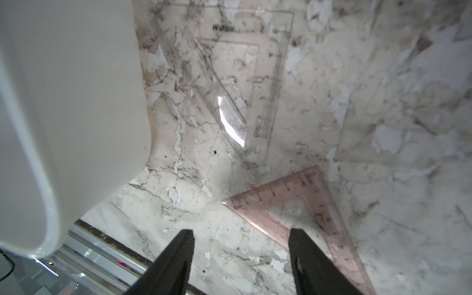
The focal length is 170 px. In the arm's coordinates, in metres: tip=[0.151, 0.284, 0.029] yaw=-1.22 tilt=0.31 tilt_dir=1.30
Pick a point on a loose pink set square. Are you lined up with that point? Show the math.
Loose pink set square: pixel (301, 194)
Spot straight below the gripper: (246, 213)
Offset right in the image ≈ 0.034 m
Offset up in the image ≈ 0.020 m
Image right, in the arm's axes = (cos(yaw), sin(yaw)) = (cos(-1.22), sin(-1.22)) = (0.344, -0.939)
Image up, in the arm's axes = (-sin(yaw), cos(yaw)) = (0.939, 0.344)
Move = offset right × image right + offset up × image up = 0.034 × (0.344, -0.939) + 0.020 × (0.939, 0.344) = (0.030, -0.025) m
Goal = tip + move = (0.151, 0.284) + (0.030, -0.025) = (0.181, 0.259) m
Distance to move = √(0.030² + (-0.025)²) = 0.039 m
Lined up (within 0.02 m)? 0.039 ≥ 0.02, so no
